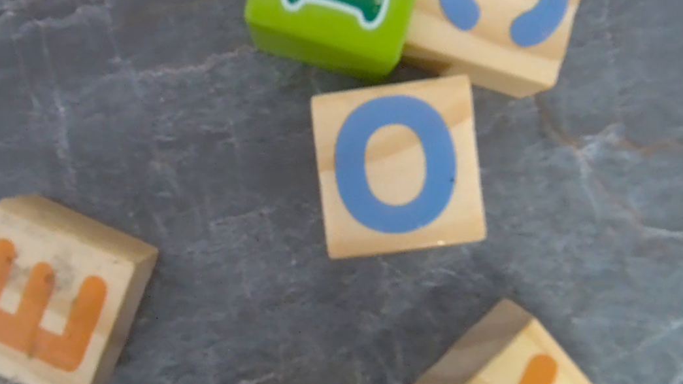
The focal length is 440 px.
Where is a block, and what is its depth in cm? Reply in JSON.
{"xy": [393, 135], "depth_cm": 8.3}
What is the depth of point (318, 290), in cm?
9.8
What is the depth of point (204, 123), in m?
0.097
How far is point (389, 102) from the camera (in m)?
0.083
